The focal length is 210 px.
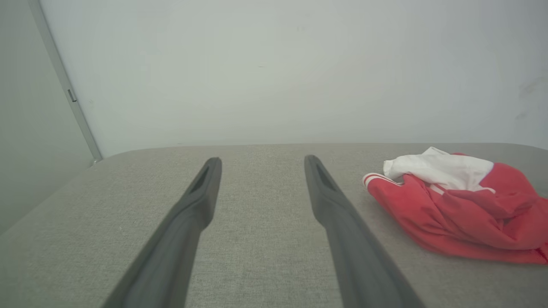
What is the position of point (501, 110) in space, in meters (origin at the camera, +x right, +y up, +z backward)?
(0.731, 0.119, -0.637)

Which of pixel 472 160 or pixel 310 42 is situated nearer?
pixel 472 160

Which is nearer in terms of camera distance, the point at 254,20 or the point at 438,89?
the point at 254,20

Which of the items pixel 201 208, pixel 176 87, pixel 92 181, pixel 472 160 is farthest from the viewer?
pixel 176 87

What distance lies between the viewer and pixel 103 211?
29.7 cm

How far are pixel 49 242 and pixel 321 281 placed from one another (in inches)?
13.25

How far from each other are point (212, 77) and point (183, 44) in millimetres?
109

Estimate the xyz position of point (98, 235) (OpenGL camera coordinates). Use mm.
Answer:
(-223, -113, -257)

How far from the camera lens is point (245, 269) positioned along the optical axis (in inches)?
8.55

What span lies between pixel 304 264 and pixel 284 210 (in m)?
0.078

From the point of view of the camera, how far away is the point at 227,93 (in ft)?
2.004

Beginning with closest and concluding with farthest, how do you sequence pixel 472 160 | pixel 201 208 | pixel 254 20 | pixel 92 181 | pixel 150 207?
pixel 201 208 → pixel 472 160 → pixel 150 207 → pixel 92 181 → pixel 254 20

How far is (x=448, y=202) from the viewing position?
213mm

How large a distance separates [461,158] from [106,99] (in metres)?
0.835

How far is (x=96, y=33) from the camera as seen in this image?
533 millimetres

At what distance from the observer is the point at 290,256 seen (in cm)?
22.9

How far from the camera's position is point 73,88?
1.954ft

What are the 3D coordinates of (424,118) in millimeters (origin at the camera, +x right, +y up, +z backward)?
(473, 89, -648)

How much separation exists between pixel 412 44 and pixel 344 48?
186 mm

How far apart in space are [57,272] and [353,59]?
69.4 cm

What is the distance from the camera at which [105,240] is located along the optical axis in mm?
251

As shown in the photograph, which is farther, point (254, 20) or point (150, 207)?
point (254, 20)

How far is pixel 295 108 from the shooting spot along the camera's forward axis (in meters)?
0.631
